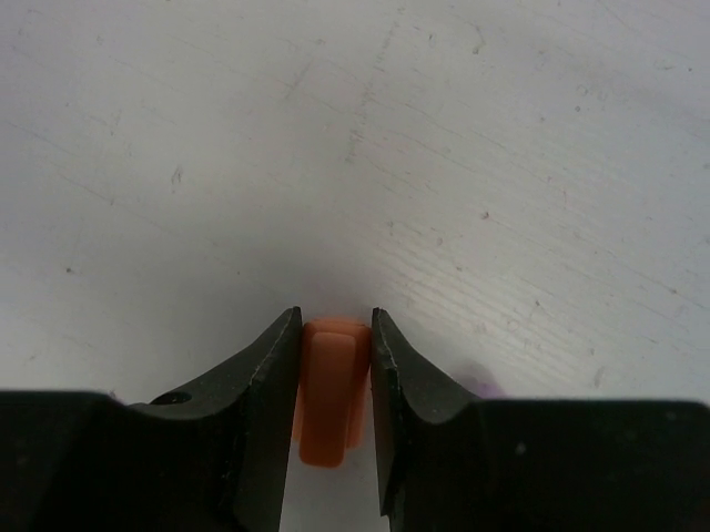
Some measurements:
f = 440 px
What's the distance from my viewpoint to point x=590, y=225 in cm? Leave out the unit. 15.5
How far off is point x=123, y=164 from point x=132, y=349 in cm? Leave out the unit. 6.7
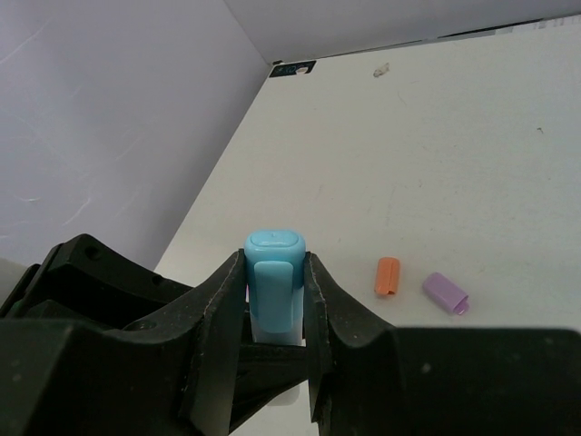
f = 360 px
What's the distance from my viewpoint to point x=478, y=244 in cm? Leave out the unit. 36.6
How far off is point x=132, y=54 from point x=7, y=273 in cm? Leave out the unit. 54.4
